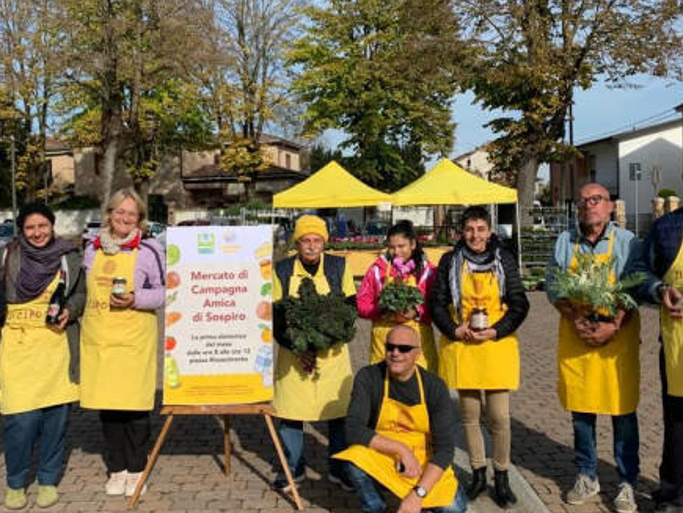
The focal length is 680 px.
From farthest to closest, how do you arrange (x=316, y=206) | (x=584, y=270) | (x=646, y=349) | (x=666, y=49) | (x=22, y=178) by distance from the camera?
(x=22, y=178) > (x=666, y=49) > (x=316, y=206) > (x=646, y=349) > (x=584, y=270)

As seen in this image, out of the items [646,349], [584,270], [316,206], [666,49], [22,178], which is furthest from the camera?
[22,178]

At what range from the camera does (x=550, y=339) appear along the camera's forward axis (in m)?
10.5

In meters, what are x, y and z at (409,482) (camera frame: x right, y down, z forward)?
(0.37, 1.24, 3.75)

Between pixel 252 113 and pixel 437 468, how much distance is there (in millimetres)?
34551

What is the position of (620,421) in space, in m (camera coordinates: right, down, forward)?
(1.69, 1.00, 4.14)

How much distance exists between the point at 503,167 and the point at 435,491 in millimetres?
21107

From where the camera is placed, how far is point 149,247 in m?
4.54

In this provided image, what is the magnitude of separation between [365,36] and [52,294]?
31.3 meters

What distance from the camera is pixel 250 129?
3765 cm

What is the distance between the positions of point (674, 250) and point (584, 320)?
64cm

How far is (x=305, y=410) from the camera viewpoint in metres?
4.38

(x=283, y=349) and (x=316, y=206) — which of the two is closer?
(x=283, y=349)

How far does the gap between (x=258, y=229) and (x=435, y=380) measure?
152cm

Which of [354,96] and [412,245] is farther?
[354,96]

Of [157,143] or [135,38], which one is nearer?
[135,38]

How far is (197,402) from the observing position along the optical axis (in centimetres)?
448

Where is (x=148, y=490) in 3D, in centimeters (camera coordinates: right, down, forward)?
(-131, 158, 463)

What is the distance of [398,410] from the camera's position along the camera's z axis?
3.94 m

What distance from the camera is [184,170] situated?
175 ft

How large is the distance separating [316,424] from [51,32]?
22.6 meters

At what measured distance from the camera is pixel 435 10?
21495 mm

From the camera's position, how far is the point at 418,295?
4206 millimetres
